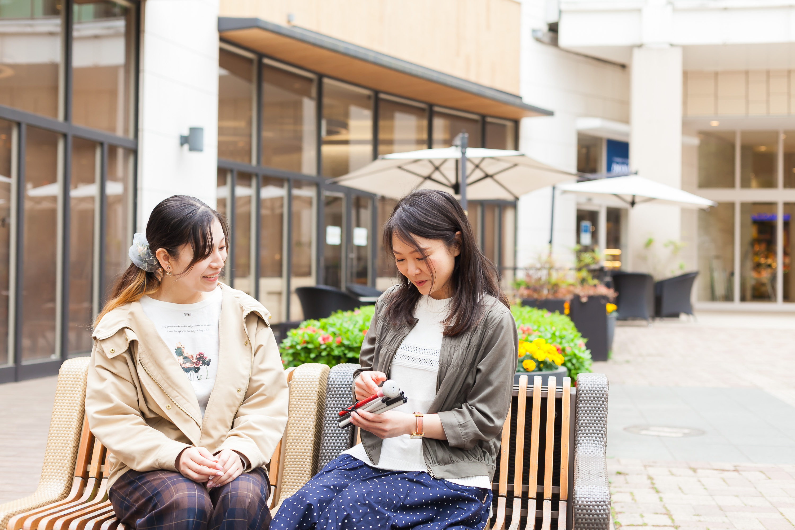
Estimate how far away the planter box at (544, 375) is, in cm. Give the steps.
Endpoints: (514, 375), (567, 375)
Physical size ≈ 30.7 cm
Size in pixels = 567 − 514 = 53 px
Focal length ≈ 760 px
Depth = focal length × physical size / size in pixels = 760 × 30.7 / 53 = 440.2 cm
